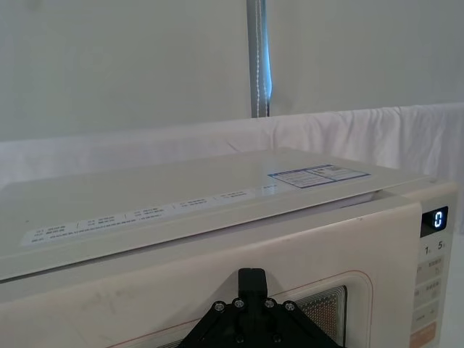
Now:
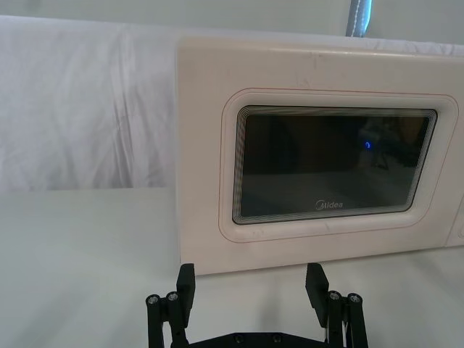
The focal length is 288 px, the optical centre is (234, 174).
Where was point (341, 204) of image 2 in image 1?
out of view
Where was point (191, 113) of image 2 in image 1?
out of view
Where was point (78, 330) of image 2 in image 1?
out of view
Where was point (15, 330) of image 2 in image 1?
out of view
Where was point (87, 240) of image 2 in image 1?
out of view
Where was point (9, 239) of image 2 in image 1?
out of view
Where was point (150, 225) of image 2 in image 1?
out of view
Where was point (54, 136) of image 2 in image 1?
out of view
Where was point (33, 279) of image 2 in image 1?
out of view
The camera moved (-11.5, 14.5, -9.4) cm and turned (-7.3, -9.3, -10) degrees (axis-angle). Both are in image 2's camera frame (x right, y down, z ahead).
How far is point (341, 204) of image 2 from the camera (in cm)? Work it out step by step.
Match in image 1: out of view, so can't triangulate
Depth ≈ 33.5 cm
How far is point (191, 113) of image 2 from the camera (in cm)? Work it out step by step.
Match in image 1: out of view, so can't triangulate
Depth ≈ 24.4 cm
